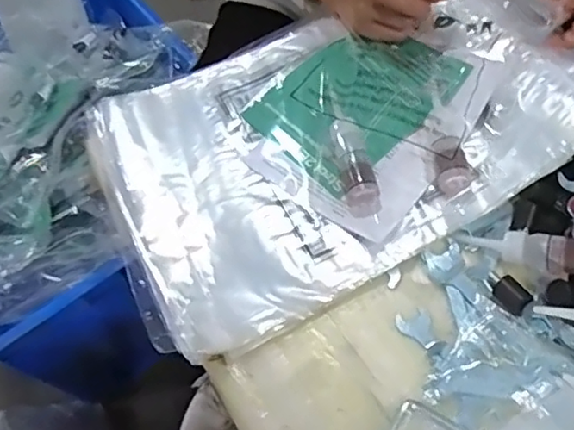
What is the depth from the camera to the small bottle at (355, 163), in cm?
46.3
